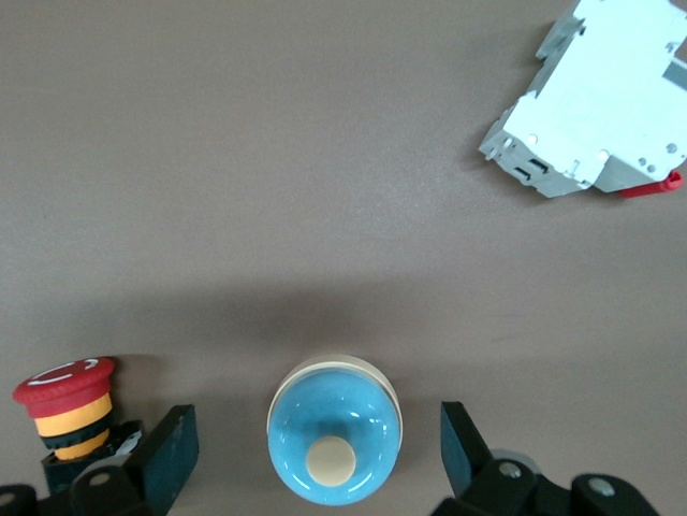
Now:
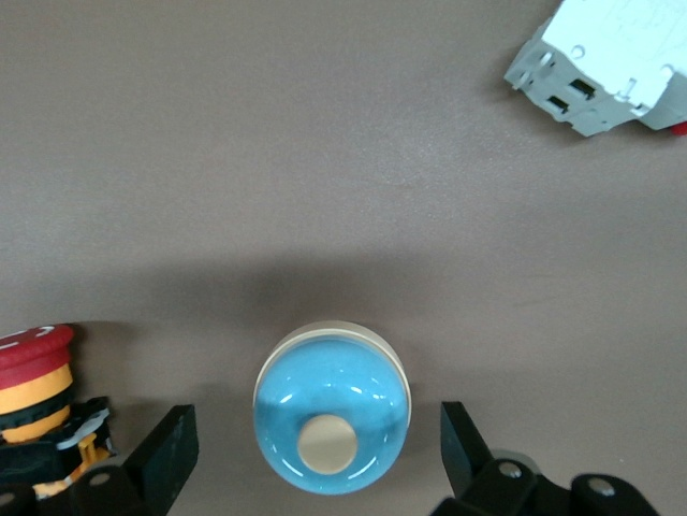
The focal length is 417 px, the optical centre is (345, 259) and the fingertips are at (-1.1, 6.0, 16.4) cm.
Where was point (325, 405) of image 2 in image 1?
[329, 428]
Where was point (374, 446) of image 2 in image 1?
[370, 463]
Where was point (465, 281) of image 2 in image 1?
[448, 319]
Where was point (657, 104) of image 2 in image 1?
[599, 179]
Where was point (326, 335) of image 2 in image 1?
[329, 368]
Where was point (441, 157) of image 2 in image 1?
[427, 215]
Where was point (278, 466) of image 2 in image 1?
[289, 480]
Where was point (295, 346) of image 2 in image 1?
[303, 378]
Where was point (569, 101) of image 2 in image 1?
[530, 172]
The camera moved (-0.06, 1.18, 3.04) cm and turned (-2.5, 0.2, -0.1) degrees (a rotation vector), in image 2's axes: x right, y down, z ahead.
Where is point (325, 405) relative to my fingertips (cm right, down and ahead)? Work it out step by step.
In image 1: (329, 428)
Lens distortion: small
With the camera's turn undone = (329, 428) rotated by (2.5, -0.2, 0.1) degrees = (328, 407)
Shift in x = 328 − 325 = 3 px, too small to triangulate
Depth by eye ≈ 14.1 cm
Right of the camera = (x − centre x) × depth / focal length = (325 − 345) × 14.1 / 417 = -0.7 cm
Down from the camera = (y − centre y) × depth / focal length = (405 − 259) × 14.1 / 417 = 4.9 cm
Offset = (right, down, depth) − fingertips = (-0.7, 4.9, 14.1) − (-1.1, 6.0, 16.4) = (0.4, -1.1, -2.3) cm
If I closed now, would that point be between the fingertips? maybe
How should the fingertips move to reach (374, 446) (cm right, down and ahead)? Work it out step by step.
In image 1: (370, 463)
Lens distortion: small
With the camera's turn undone = (370, 463) rotated by (2.5, -0.2, 0.1) degrees = (368, 441)
Shift in x = 368 − 374 = -6 px, too small to triangulate
Depth by eye ≈ 14.4 cm
Right of the camera = (x − centre x) × depth / focal length = (374 − 345) × 14.4 / 417 = 1.0 cm
Down from the camera = (y − centre y) × depth / focal length = (446 − 259) × 14.4 / 417 = 6.5 cm
Offset = (right, down, depth) − fingertips = (1.0, 6.5, 14.4) − (-1.1, 6.0, 16.4) = (2.1, 0.5, -2.0) cm
If I closed now, would that point be between the fingertips? maybe
